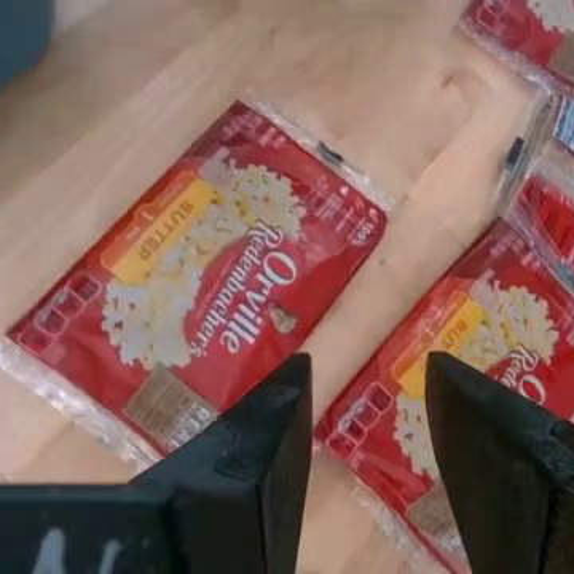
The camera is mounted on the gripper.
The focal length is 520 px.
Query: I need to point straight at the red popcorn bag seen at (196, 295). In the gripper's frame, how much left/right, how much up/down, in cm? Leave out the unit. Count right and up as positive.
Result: (-6.8, -2.7)
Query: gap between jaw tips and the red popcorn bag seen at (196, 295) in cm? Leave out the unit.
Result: 14.6
